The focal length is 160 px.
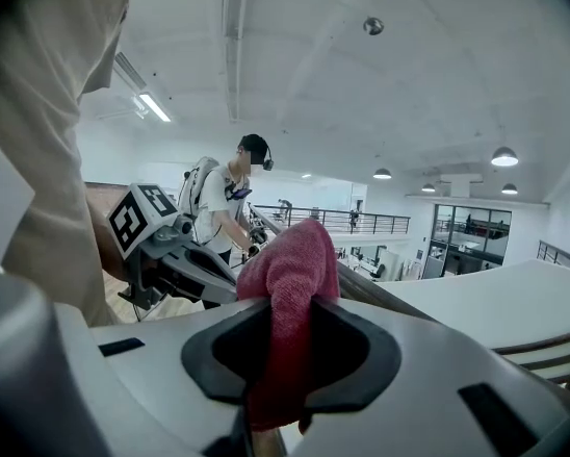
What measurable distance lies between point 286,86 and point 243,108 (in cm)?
131.0

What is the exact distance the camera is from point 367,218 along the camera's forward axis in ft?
20.303

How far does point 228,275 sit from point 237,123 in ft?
16.014

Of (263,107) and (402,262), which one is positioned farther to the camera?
(402,262)

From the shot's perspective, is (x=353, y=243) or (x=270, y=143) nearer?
(x=270, y=143)

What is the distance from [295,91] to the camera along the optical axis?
2725mm

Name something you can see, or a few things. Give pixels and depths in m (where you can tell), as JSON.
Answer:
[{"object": "cloth", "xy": [289, 288]}, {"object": "handrail", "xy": [369, 290], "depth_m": 0.334}]

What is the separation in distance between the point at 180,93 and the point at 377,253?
36.520 feet

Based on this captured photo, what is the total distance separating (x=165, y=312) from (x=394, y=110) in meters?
5.535

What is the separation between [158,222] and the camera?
154 millimetres

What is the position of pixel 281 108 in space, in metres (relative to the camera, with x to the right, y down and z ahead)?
(-0.117, -2.995, 3.349)

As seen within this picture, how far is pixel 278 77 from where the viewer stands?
2358 millimetres

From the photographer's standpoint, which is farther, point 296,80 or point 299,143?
point 299,143

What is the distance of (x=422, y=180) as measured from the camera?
5520 millimetres

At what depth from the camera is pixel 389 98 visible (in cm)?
237.8

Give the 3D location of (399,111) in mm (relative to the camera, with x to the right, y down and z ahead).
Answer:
(2743, -2764, 2666)

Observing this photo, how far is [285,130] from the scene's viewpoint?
13.627 ft

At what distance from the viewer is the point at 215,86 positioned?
2.387m
